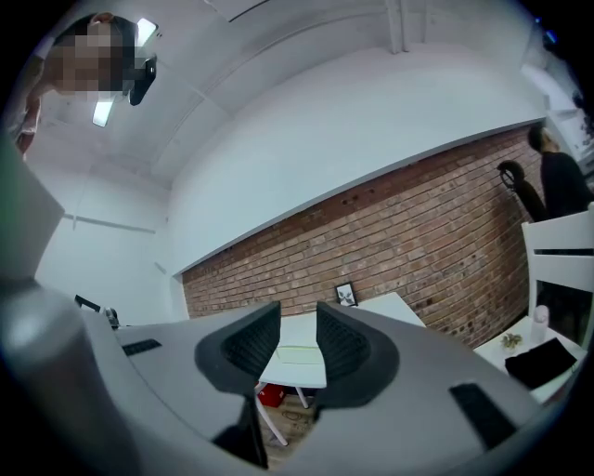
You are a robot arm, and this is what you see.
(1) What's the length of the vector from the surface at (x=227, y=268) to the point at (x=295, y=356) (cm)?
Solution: 111.5
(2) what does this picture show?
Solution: it's a tilted wide-angle view past a gripper's two dark fingers, looking into a room with a brick and white wall, white furniture and people at the edges.
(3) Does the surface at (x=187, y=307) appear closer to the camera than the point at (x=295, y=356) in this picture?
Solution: no
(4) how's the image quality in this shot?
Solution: it's a bit soft and grainy, with strong fisheye distortion and dark corners.
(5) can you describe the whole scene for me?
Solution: a gripper with dark ribbed fingers fills the bottom of the view, with a white table beyond it and a framed picture near a brick wall. on the right there's a white chair, a person in dark clothes and a white surface holding a dark cloth-like item. another person with a blurred-out face leans in at the top left, under bright ceiling lights.
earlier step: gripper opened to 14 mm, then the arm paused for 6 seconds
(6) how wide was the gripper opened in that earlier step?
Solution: it was opened to 14 mm.
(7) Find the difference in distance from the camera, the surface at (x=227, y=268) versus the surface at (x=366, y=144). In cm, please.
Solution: 51.8
